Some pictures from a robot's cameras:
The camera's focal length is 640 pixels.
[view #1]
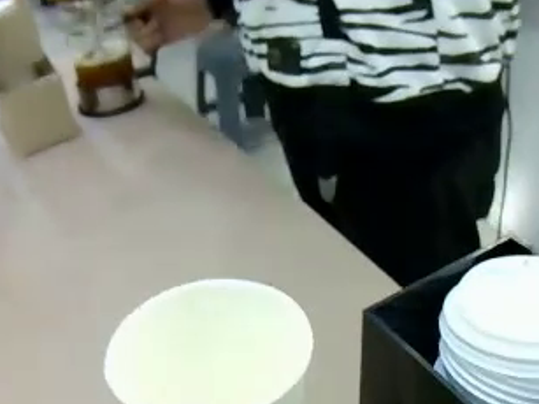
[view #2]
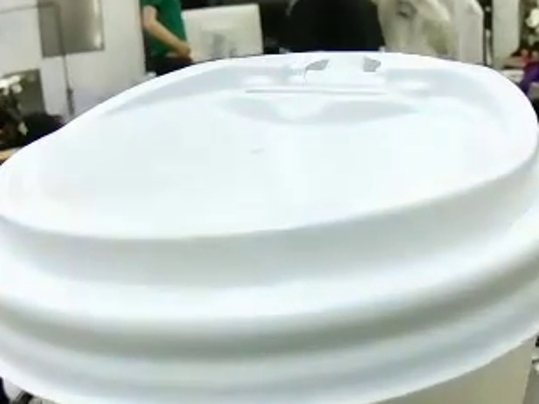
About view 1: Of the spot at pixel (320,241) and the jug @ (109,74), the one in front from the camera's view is the spot at pixel (320,241).
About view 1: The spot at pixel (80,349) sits 497 mm from the camera.
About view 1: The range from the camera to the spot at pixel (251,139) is 2685 mm.
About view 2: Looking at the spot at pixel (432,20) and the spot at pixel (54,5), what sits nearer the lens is the spot at pixel (432,20).
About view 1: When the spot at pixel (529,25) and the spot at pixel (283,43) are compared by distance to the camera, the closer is the spot at pixel (283,43).
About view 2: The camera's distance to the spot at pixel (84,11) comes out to 6075 mm.
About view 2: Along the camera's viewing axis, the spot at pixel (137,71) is 6396 mm out.
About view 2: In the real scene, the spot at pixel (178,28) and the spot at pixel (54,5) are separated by 2314 mm, point to point.
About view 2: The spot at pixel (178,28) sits 4354 mm from the camera.
